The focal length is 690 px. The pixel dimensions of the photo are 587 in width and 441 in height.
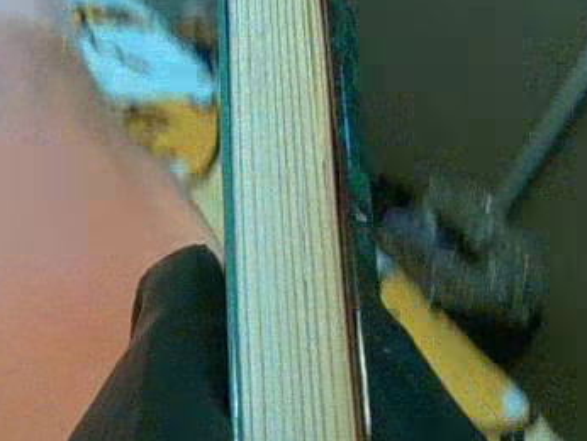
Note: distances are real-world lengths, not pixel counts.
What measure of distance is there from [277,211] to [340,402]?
0.02 metres

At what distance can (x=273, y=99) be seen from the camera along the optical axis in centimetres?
7.7

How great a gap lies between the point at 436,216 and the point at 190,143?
2.232ft

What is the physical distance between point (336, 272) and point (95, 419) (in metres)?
0.03

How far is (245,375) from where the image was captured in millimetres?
65

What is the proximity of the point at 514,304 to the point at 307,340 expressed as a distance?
3.264ft

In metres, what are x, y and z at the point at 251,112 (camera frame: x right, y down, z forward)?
(-0.005, -0.012, 0.077)

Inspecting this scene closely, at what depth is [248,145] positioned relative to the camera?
0.07 metres

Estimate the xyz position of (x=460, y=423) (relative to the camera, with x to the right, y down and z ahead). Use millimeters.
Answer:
(15, 19, 67)

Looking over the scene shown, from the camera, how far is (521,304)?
1017mm

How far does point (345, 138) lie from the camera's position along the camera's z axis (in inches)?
2.93

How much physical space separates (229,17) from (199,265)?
3.0 cm

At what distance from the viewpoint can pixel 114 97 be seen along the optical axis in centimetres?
47.4

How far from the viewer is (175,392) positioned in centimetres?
6.5

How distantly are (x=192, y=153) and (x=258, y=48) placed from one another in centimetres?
36.8

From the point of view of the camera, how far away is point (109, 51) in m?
0.54

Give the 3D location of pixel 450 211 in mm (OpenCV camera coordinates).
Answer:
(230, -12, 1069)

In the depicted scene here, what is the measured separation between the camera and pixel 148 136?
0.44 metres
